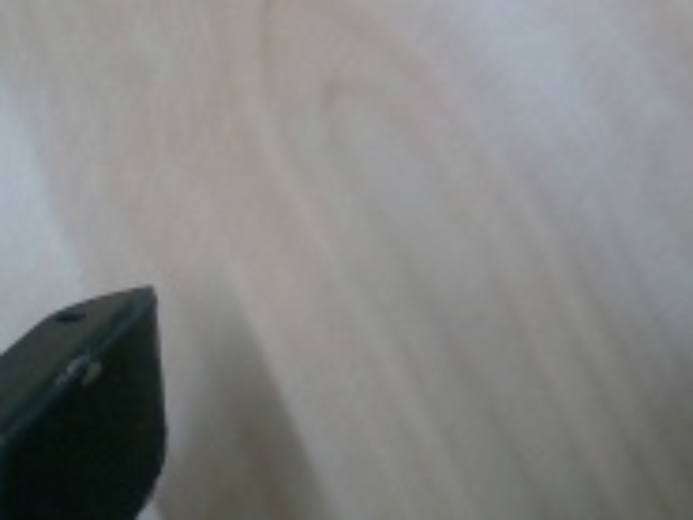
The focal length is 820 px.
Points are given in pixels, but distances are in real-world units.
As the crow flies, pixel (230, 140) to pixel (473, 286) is 0.04 meters.
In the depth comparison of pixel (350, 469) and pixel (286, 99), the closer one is pixel (350, 469).
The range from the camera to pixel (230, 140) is 0.13 meters.
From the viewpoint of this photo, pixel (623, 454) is 0.11 meters away.
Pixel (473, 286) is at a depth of 0.12 meters.
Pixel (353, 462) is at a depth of 0.11 meters.
